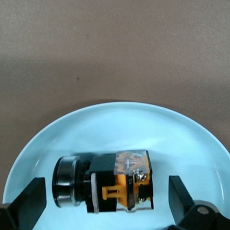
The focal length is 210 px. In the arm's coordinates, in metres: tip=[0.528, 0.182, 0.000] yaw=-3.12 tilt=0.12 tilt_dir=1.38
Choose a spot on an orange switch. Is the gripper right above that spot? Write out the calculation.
Orange switch: pixel (120, 187)
Going straight down, the gripper lands at: (108, 180)
Offset right in the image ≈ 0.010 m
Offset up in the image ≈ 0.012 m (measured in the arm's xy plane; from this camera angle, the point appears below the landing spot)
Image right, in the arm's axes = (cos(yaw), sin(yaw)) = (cos(-3.12), sin(-3.12)) = (-1.000, -0.022)
Image up, in the arm's axes = (-sin(yaw), cos(yaw)) = (0.022, -1.000)
Move = offset right × image right + offset up × image up = 0.010 × (-1.000, -0.022) + 0.012 × (0.022, -1.000) = (-0.010, -0.012) m
Target = tip + move = (0.528, 0.182) + (-0.010, -0.012) = (0.518, 0.170) m
Length of the move = √((-0.010)² + (-0.012)²) = 0.016 m
Lined up (within 0.02 m)? 0.016 < 0.02, so yes
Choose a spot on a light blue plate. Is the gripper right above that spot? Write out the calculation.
Light blue plate: pixel (186, 142)
Going straight down, the gripper lands at: (108, 180)
Offset right in the image ≈ 0.061 m
Offset up in the image ≈ 0.029 m
Image right, in the arm's axes = (cos(yaw), sin(yaw)) = (cos(-3.12), sin(-3.12)) = (-1.000, -0.022)
Image up, in the arm's axes = (-sin(yaw), cos(yaw)) = (0.022, -1.000)
Move = offset right × image right + offset up × image up = 0.061 × (-1.000, -0.022) + 0.029 × (0.022, -1.000) = (-0.060, -0.030) m
Target = tip + move = (0.528, 0.182) + (-0.060, -0.030) = (0.468, 0.152) m
Length of the move = √((-0.060)² + (-0.030)²) = 0.067 m
Lined up (within 0.02 m)? 0.067 ≥ 0.02, so no
